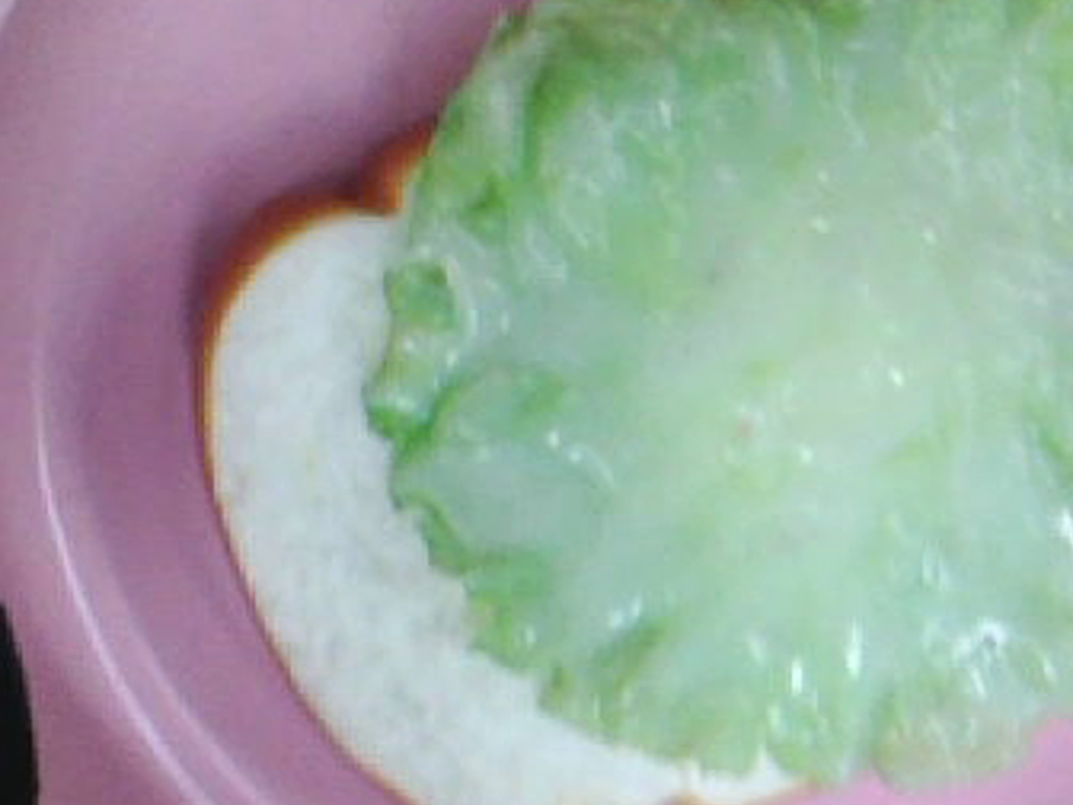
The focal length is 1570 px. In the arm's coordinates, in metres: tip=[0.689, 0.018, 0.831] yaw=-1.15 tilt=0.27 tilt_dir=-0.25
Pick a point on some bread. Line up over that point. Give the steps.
Bread: at (346, 567)
Going straight down, the gripper lands at: (543, 459)
Error right in the picture ≈ -0.024 m
Error up in the picture ≈ -0.014 m
Picture right, in the arm's axes = (cos(yaw), sin(yaw)) = (cos(-1.15), sin(-1.15)) = (0.408, -0.913)
Picture up, in the arm's axes = (-sin(yaw), cos(yaw)) = (0.913, 0.408)
Move = error right × picture right + error up × picture up = -0.024 × (0.408, -0.913) + (-0.014) × (0.913, 0.408) = (-0.023, 0.016) m
Target = tip + move = (0.689, 0.018) + (-0.023, 0.016) = (0.666, 0.034) m
Distance to move = √((-0.023)² + 0.016²) = 0.028 m
Lined up already (within 0.02 m)? 0.028 ≥ 0.02, so no
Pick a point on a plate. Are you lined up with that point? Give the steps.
Plate: at (122, 75)
Going straight down, the gripper lands at: (543, 459)
Error right in the picture ≈ -0.049 m
Error up in the picture ≈ 0.045 m
Picture right, in the arm's axes = (cos(yaw), sin(yaw)) = (cos(-1.15), sin(-1.15)) = (0.408, -0.913)
Picture up, in the arm's axes = (-sin(yaw), cos(yaw)) = (0.913, 0.408)
Move = error right × picture right + error up × picture up = -0.049 × (0.408, -0.913) + 0.045 × (0.913, 0.408) = (0.021, 0.063) m
Target = tip + move = (0.689, 0.018) + (0.021, 0.063) = (0.710, 0.081) m
Distance to move = √(0.021² + 0.063²) = 0.066 m
Lined up (within 0.02 m)? 0.066 ≥ 0.02, so no
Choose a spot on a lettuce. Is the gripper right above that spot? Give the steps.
Lettuce: at (825, 330)
Going straight down, the gripper lands at: (543, 459)
Error right in the picture ≈ 0.035 m
Error up in the picture ≈ 0.016 m
Picture right, in the arm's axes = (cos(yaw), sin(yaw)) = (cos(-1.15), sin(-1.15)) = (0.408, -0.913)
Picture up, in the arm's axes = (-sin(yaw), cos(yaw)) = (0.913, 0.408)
Move = error right × picture right + error up × picture up = 0.035 × (0.408, -0.913) + 0.016 × (0.913, 0.408) = (0.029, -0.025) m
Target = tip + move = (0.689, 0.018) + (0.029, -0.025) = (0.718, -0.007) m
Distance to move = √(0.029² + (-0.025)²) = 0.038 m
Lined up (within 0.02 m)? 0.038 ≥ 0.02, so no
